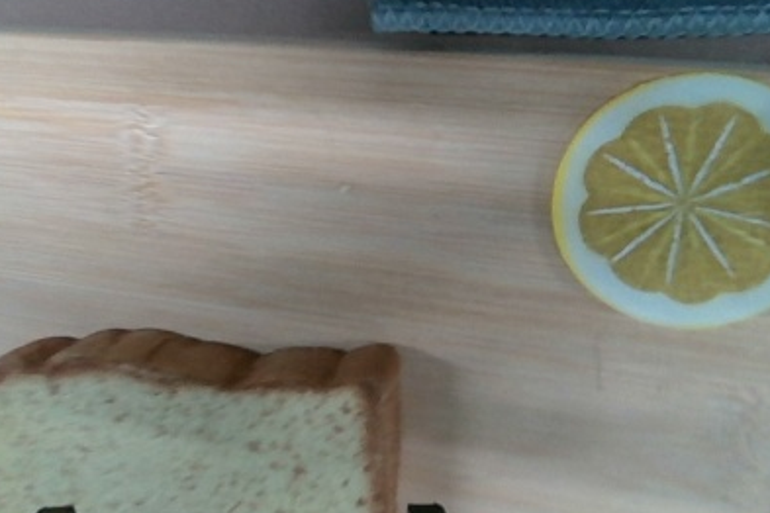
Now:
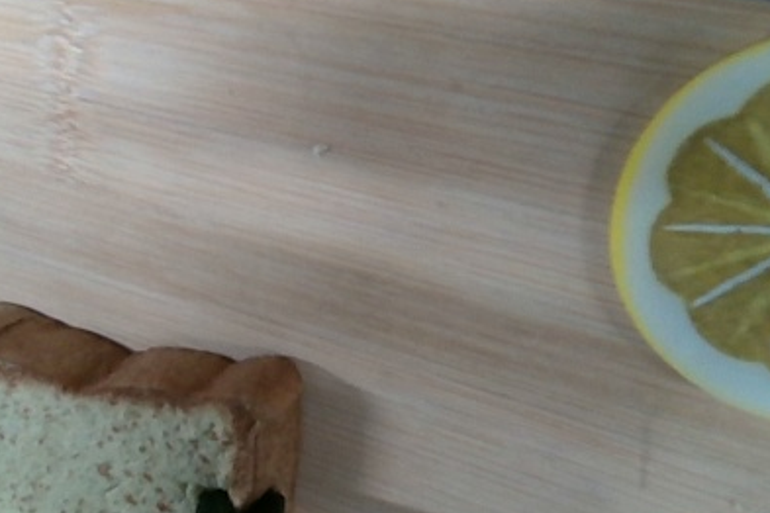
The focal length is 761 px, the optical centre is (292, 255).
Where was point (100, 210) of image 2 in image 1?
[180, 252]
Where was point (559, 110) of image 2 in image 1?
[508, 144]
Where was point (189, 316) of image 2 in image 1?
[258, 320]
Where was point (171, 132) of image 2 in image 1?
[231, 188]
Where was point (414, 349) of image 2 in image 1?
[429, 319]
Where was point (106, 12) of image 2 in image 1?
[172, 109]
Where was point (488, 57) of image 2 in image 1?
[456, 115]
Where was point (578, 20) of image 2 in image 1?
[513, 85]
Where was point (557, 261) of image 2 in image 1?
[520, 244]
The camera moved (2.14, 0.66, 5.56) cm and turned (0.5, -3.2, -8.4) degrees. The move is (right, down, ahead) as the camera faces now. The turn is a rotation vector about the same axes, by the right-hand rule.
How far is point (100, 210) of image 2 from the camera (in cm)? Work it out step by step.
In image 1: (180, 252)
Lens distortion: small
With the camera's turn undone = (180, 252) rotated by (-0.5, 3.2, 8.4) degrees = (224, 245)
Shift in x = 224 − 100 = 124 px
Pixels from centre = 224 − 292 = -68 px
Depth = (focal length × move right − pixels from centre × move ahead) / shift = (761 × 2.14 − (-68) × 5.56) / 124 = (1628.54 − (-378.08)) / 124 = 2006.62 / 124 = 16.2 cm
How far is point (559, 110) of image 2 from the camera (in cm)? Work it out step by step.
In image 1: (508, 144)
Lens distortion: small
With the camera's turn undone = (508, 144) rotated by (-0.5, 3.2, 8.4) degrees = (568, 185)
Shift in y = 185 − 110 = 75 px
Pixels from centre = 185 − 255 = -70 px
Depth = (focal length × move down − pixels from centre × move ahead) / shift = (761 × 0.66 − (-70) × 5.56) / 75 = (502.26 − (-389.2)) / 75 = 891.46 / 75 = 11.9 cm
